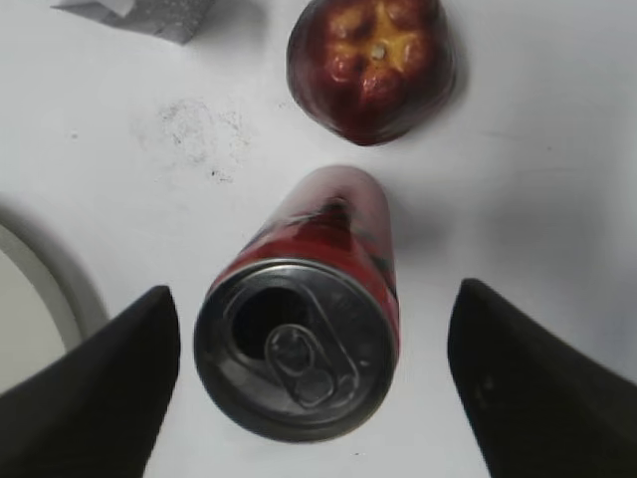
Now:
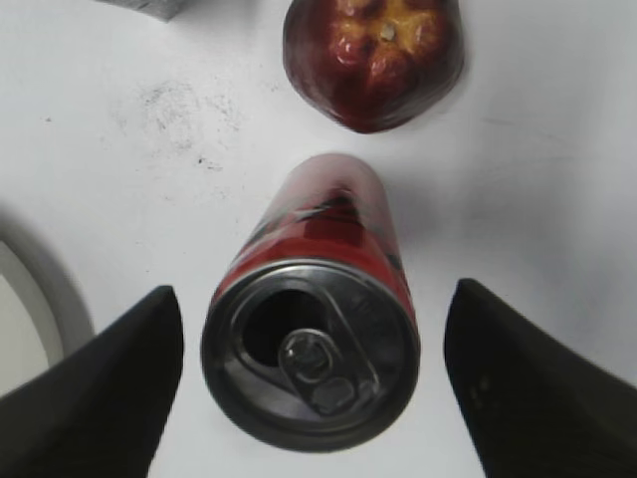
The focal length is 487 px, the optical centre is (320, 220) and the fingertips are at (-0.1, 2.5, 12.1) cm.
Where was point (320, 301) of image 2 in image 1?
[303, 298]
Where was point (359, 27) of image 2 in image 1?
[351, 48]
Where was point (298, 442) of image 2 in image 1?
[283, 432]
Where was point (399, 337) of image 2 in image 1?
[377, 333]
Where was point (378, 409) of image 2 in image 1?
[359, 403]
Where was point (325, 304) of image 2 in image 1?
[308, 301]
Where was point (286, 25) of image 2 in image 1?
[289, 47]
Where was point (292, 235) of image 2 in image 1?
[280, 237]
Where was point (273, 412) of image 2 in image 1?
[260, 403]
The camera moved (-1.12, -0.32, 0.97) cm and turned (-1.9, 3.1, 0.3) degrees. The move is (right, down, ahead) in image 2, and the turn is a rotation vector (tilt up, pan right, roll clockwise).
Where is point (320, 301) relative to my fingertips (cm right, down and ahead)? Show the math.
Same point in image 1: (303, 298)
Lens distortion: small
Corrected for the turn = (303, 298) rotated by (1.9, -3.1, -0.3) degrees = (277, 282)
Disparity in x = 277 - 320 = -43 px
Pixels from centre = 277 - 320 = -43 px
Depth = (focal length × move right - pixels from centre × move ahead) / disparity = (487 × (-1.12) - (-43) × 0.97) / (-43) = (-545.44 - (-41.71)) / (-43) = -503.73 / (-43) = 11.7 cm
Right of the camera = (x - centre x) × depth / focal length = (320 - 320) × 11.7 / 487 = 0.0 cm
Down from the camera = (y - centre y) × depth / focal length = (301 - 220) × 11.7 / 487 = 1.9 cm
From the fingertips = (right, down, depth) - fingertips = (0.0, 1.9, 11.7) - (-0.1, 2.5, 12.1) = (0.1, -0.6, -0.4) cm
Between the fingers? yes
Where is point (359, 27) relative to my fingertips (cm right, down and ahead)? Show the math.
Same point in image 1: (351, 48)
Lens distortion: small
Corrected for the turn = (351, 48) rotated by (1.9, -3.1, -0.3) degrees = (324, 30)
Disparity in x = 324 - 359 = -35 px
Pixels from centre = 324 - 320 = 4 px
Depth = (focal length × move right - pixels from centre × move ahead) / disparity = (487 × (-1.12) - 4 × 0.97) / (-35) = (-545.44 - 3.88) / (-35) = -549.32 / (-35) = 15.7 cm
Right of the camera = (x - centre x) × depth / focal length = (359 - 320) × 15.7 / 487 = 1.3 cm
Down from the camera = (y - centre y) × depth / focal length = (27 - 220) × 15.7 / 487 = -6.2 cm
From the fingertips = (right, down, depth) - fingertips = (1.3, -6.2, 15.7) - (-0.1, 2.5, 12.1) = (1.4, -8.7, 3.6) cm
Between the fingers? no
